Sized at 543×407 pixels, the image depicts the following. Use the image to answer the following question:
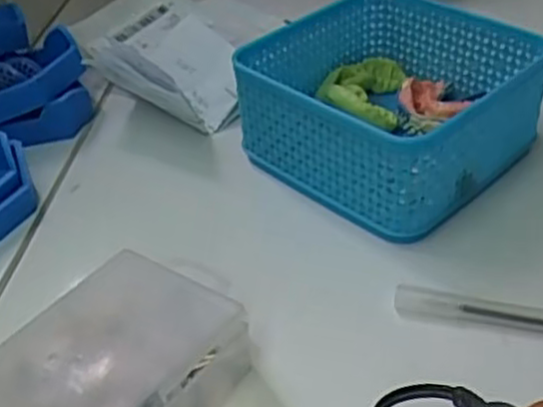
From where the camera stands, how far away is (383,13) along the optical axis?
453 millimetres

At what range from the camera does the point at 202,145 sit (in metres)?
0.440

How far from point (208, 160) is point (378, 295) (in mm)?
144

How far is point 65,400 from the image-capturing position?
262mm

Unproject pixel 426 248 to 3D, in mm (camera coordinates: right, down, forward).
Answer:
(76, 22, 355)

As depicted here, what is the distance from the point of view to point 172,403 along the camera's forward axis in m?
0.267

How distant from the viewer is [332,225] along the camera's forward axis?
378mm

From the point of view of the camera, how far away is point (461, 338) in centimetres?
31.7

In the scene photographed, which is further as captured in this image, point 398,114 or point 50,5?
point 50,5

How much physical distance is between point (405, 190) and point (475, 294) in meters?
0.057

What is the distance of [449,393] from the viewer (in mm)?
276

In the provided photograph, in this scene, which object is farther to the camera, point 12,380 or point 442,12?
point 442,12

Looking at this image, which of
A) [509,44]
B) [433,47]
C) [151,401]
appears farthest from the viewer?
[433,47]

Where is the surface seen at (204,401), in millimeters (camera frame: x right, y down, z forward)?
(-27, 79, 295)

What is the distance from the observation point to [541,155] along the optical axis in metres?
0.410

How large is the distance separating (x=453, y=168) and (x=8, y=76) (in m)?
0.256

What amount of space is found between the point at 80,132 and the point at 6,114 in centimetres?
4.6

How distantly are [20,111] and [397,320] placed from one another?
252 millimetres

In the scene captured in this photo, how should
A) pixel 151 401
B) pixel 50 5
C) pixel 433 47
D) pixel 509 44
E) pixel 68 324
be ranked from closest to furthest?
pixel 151 401 < pixel 68 324 < pixel 509 44 < pixel 433 47 < pixel 50 5

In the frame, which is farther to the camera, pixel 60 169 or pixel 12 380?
pixel 60 169

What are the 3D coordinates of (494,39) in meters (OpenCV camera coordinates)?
(0.125, -0.092, 0.406)

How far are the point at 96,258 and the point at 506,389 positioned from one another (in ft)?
0.684

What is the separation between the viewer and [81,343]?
280 mm
